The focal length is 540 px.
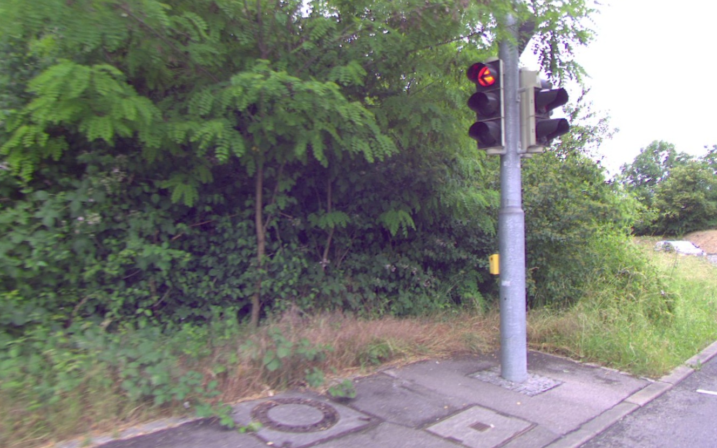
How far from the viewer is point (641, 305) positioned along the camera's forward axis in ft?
24.3

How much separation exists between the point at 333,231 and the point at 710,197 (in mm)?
54315

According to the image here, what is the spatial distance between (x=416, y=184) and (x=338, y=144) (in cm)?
119

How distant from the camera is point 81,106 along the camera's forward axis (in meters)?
4.21

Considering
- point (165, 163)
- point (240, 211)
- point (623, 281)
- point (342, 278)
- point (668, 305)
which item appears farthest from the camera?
point (668, 305)

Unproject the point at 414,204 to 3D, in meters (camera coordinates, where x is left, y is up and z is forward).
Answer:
(-0.71, 0.24, 6.96)

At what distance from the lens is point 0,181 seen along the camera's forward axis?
4.82 meters

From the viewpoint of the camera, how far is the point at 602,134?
11.0 metres

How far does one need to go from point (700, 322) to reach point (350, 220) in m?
5.47

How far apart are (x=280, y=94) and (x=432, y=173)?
2.11 m

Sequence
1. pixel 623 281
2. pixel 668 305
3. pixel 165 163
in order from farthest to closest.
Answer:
1. pixel 668 305
2. pixel 623 281
3. pixel 165 163

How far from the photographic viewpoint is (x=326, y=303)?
6.60 m

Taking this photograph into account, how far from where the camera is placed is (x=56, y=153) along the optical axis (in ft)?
16.6

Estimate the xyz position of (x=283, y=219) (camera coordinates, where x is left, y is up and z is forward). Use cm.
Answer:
(88, 5, 616)

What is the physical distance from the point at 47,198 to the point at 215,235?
1801mm

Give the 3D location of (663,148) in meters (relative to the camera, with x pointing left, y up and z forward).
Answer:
(-30.69, 7.38, 56.92)

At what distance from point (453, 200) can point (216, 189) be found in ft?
9.97

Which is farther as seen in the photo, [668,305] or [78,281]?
[668,305]

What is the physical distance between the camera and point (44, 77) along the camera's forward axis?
3998 mm

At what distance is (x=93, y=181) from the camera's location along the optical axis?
4.84 meters

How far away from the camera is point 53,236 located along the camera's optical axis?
14.9 feet

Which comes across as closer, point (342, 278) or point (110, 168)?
point (110, 168)

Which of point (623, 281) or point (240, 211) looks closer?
point (240, 211)
